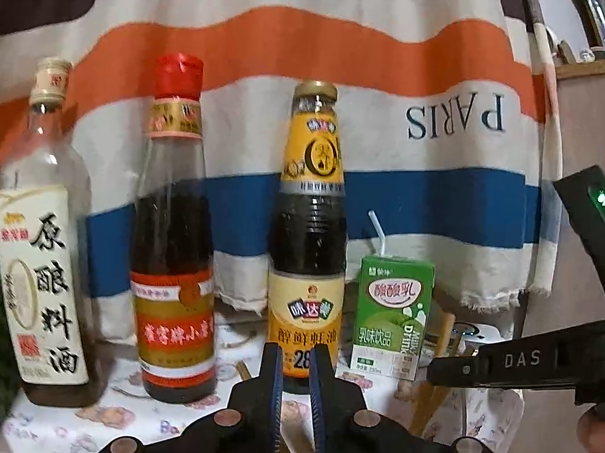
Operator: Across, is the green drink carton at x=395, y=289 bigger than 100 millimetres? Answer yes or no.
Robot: no
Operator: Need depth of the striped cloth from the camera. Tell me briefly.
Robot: I'd say 262 millimetres.
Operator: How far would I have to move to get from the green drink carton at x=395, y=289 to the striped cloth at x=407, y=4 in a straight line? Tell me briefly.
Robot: roughly 303 millimetres
